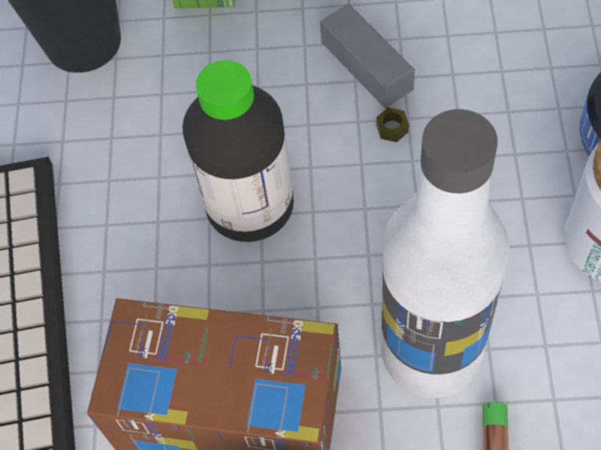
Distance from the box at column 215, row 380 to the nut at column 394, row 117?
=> 24 cm
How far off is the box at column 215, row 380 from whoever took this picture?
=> 55 cm
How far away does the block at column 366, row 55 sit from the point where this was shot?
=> 69 cm
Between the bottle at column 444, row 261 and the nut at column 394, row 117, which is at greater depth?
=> The nut
